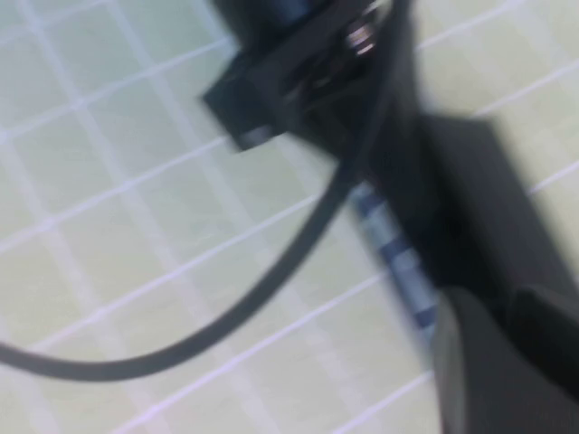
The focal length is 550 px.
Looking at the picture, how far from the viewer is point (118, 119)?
0.282m

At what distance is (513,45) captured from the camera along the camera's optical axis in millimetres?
283

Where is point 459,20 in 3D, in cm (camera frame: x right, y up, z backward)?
(8.9, 10.8, -28.8)

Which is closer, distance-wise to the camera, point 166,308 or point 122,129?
point 166,308

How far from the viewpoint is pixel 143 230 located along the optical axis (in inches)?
10.28

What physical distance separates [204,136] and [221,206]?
0.039 meters

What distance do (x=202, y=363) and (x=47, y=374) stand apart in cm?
6.9

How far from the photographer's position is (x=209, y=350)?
247 millimetres

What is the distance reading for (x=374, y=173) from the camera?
0.224 metres

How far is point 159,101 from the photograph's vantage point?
28.6cm

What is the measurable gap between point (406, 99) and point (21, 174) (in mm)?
185

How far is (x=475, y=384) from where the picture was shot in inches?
2.84

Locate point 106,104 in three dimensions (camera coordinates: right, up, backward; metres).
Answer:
(-0.093, 0.064, -0.284)

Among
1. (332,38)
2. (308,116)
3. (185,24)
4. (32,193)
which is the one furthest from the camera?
(185,24)

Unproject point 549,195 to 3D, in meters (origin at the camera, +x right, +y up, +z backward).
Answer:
(0.124, 0.016, -0.263)

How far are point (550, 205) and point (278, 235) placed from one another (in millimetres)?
130

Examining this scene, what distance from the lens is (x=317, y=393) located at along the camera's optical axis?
9.65 inches

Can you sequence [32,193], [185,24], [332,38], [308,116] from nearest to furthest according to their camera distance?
[332,38], [308,116], [32,193], [185,24]

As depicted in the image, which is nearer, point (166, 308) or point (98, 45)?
point (166, 308)

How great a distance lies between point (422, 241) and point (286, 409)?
94 mm

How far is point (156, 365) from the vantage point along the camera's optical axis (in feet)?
0.803

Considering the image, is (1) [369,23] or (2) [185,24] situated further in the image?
(2) [185,24]

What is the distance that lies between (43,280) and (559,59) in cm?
27.5
